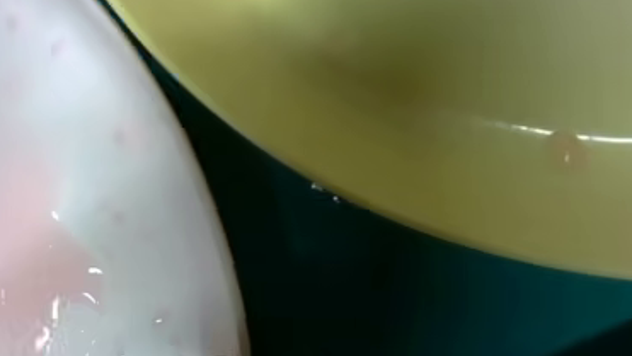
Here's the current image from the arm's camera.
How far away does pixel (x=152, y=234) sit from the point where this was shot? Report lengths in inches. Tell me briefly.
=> The estimated depth of pixel (x=152, y=234) from the camera is 4.0 inches.
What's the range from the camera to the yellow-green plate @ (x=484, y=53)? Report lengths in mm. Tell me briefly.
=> From the lens, the yellow-green plate @ (x=484, y=53) is about 90 millimetres away.
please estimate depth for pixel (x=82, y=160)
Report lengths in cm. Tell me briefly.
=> The camera sees pixel (x=82, y=160) at a depth of 10.4 centimetres.
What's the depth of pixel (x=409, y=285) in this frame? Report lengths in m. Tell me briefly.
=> From where the picture was taken, pixel (x=409, y=285) is about 0.102 metres away.
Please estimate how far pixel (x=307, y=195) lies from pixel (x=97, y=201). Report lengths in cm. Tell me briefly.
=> The distance from pixel (x=307, y=195) to pixel (x=97, y=201) is 4.1 centimetres.
